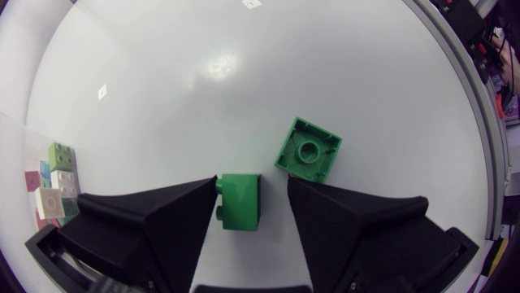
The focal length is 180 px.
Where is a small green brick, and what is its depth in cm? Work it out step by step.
Pixel: (240, 202)
Edges: (221, 202), (260, 202)
Apparent size = 260 - 221 = 39 px
True size ≈ 2.2 cm
Depth = focal length · true size / apparent size = 180 · 2.2 / 39 = 10.2 cm
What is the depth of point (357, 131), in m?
0.12
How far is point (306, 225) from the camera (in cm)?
7.6
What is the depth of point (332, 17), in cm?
14.6
